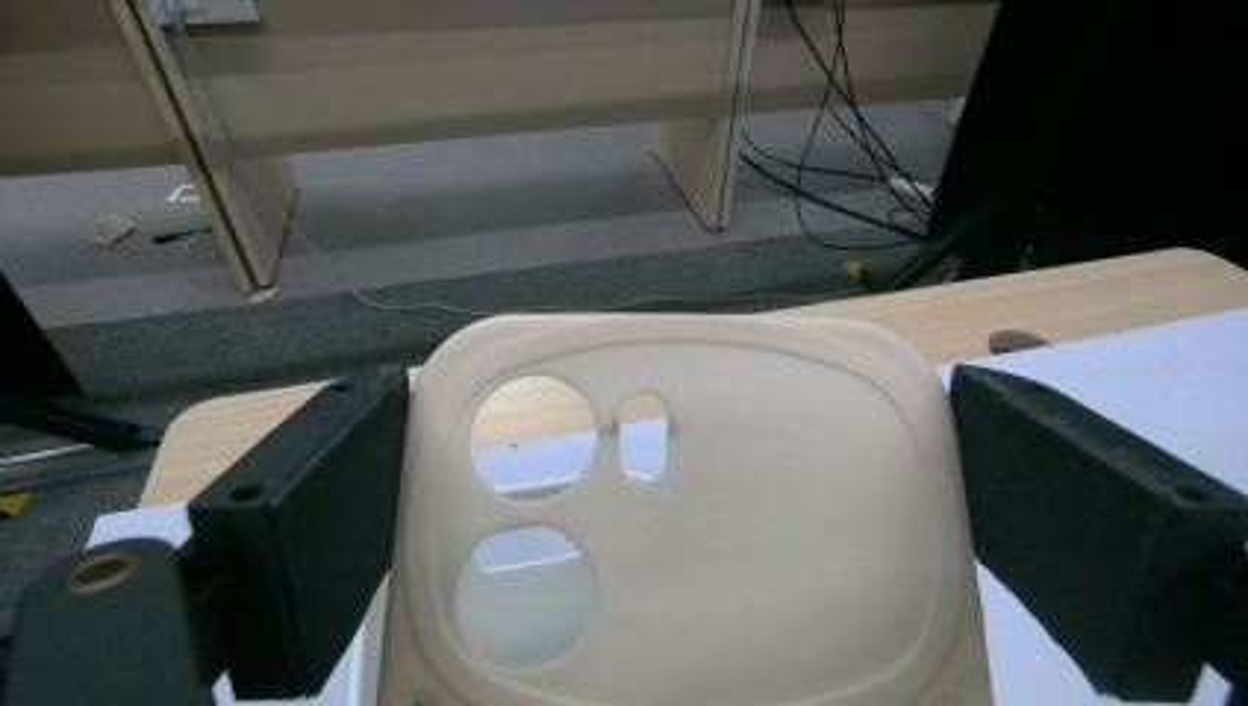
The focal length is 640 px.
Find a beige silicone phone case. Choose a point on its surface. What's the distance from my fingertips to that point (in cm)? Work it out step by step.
Where the fingertips would meet: pixel (678, 395), depth ≈ 11.4 cm
Beige silicone phone case: pixel (760, 583), depth ≈ 8.8 cm
Ahead = object depth - fingertip depth = 8.8 - 11.4 = -2.6 cm
Right of the fingertips ≈ 0.9 cm
Down from the fingertips ≈ 2.4 cm
Distance = √(ahead² + right² + down²) = √((-2.6)² + 0.9² + 2.4²) = 3.7 cm
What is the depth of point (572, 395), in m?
0.412
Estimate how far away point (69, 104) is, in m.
1.277
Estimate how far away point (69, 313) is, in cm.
152.3
